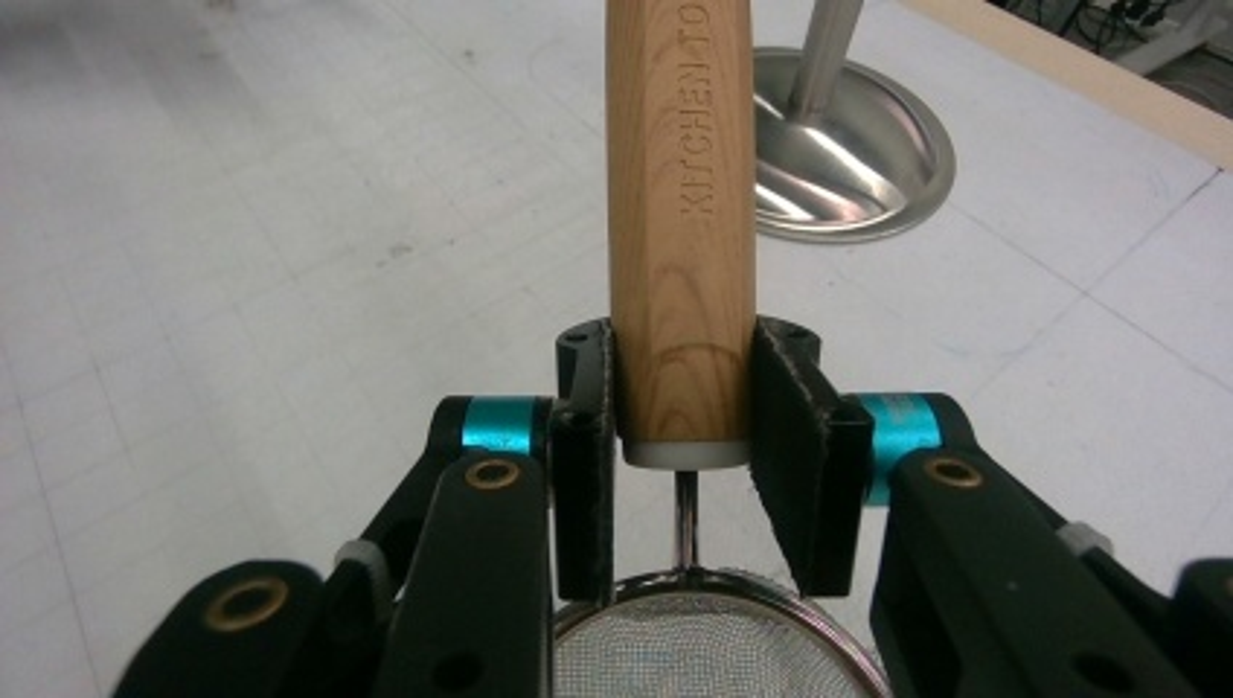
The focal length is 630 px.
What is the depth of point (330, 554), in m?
0.184
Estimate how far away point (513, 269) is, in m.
0.251
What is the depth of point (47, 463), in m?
0.199
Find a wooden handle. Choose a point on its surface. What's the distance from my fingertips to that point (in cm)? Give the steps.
Where the fingertips would meet: at (665, 385), depth ~ 11.2 cm
Wooden handle: at (679, 39), depth ~ 9.5 cm
Forward = object depth - fingertip depth = 9.5 - 11.2 = -1.7 cm
Right of the fingertips ~ 0.1 cm
Down from the fingertips ~ -5.3 cm
Distance = sqrt(forward**2 + right**2 + down**2) = sqrt((-1.7)**2 + 0.1**2 + (-5.3)**2) = 5.6 cm
